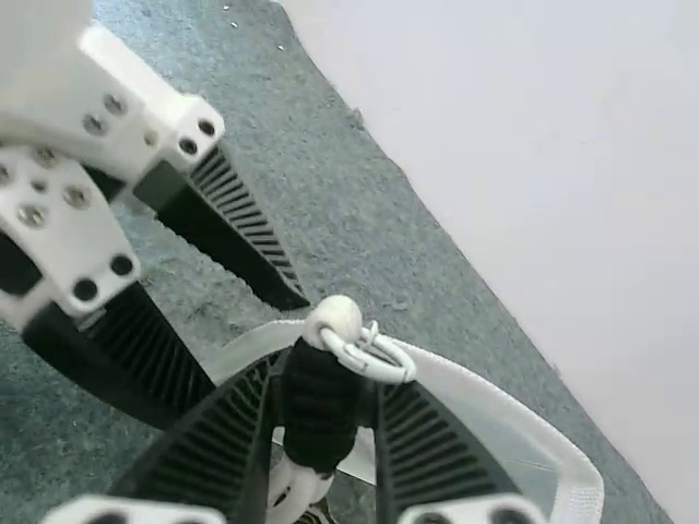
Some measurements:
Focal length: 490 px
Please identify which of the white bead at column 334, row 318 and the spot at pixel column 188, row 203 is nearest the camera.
The white bead at column 334, row 318
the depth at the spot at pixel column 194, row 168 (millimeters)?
Approx. 149 mm
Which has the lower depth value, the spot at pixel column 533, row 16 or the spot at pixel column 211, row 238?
The spot at pixel column 211, row 238
